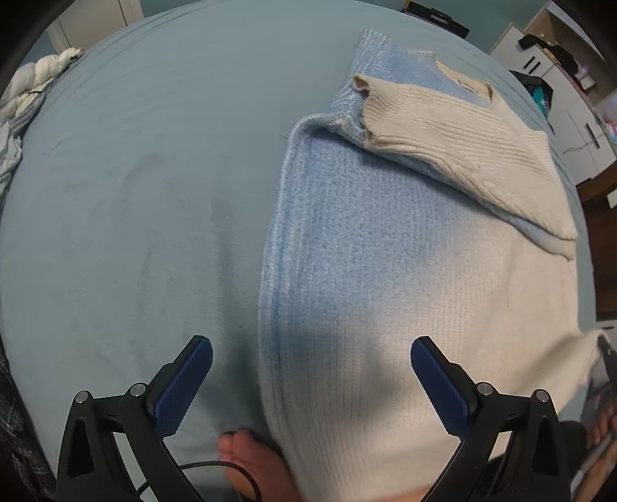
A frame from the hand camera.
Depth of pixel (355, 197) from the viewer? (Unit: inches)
approximately 8 inches
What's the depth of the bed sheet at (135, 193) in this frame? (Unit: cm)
approximately 19 centimeters
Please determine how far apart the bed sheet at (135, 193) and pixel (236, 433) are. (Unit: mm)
approximately 258 millimeters
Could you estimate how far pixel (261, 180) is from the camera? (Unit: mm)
approximately 207 millimeters
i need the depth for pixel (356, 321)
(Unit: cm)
approximately 19 centimeters
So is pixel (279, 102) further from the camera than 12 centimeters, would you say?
yes
